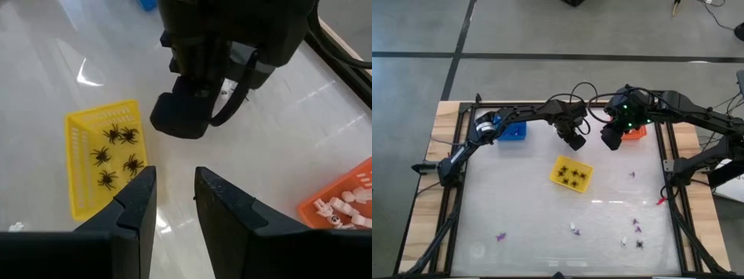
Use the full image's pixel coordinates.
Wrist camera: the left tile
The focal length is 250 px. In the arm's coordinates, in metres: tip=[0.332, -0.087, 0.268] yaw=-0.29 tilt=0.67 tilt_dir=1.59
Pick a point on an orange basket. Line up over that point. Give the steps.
Orange basket: at (360, 197)
Going straight down, the gripper lands at: (208, 200)
Error right in the image ≈ 0.188 m
Error up in the image ≈ 0.002 m
Image right, in the arm's axes = (cos(yaw), sin(yaw)) = (cos(-0.29), sin(-0.29)) = (0.958, -0.286)
Image up, in the arm's axes = (-sin(yaw), cos(yaw)) = (0.286, 0.958)
Move = error right * image right + error up * image up = 0.188 * (0.958, -0.286) + 0.002 * (0.286, 0.958) = (0.181, -0.052) m
Target = tip + move = (0.332, -0.087) + (0.181, -0.052) = (0.513, -0.139) m
Length of the move = sqrt(0.181^2 + (-0.052)^2) = 0.188 m
Lined up before the move (within 0.02 m)? 0.188 >= 0.02, so no
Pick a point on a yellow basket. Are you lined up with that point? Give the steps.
Yellow basket: at (105, 162)
Going straight down, the gripper lands at: (208, 200)
Error right in the image ≈ -0.156 m
Error up in the image ≈ 0.060 m
Image right, in the arm's axes = (cos(yaw), sin(yaw)) = (cos(-0.29), sin(-0.29)) = (0.958, -0.286)
Image up, in the arm's axes = (-sin(yaw), cos(yaw)) = (0.286, 0.958)
Move = error right * image right + error up * image up = -0.156 * (0.958, -0.286) + 0.060 * (0.286, 0.958) = (-0.132, 0.102) m
Target = tip + move = (0.332, -0.087) + (-0.132, 0.102) = (0.200, 0.015) m
Length of the move = sqrt((-0.132)^2 + 0.102^2) = 0.167 m
Lined up (within 0.02 m)? 0.167 >= 0.02, so no
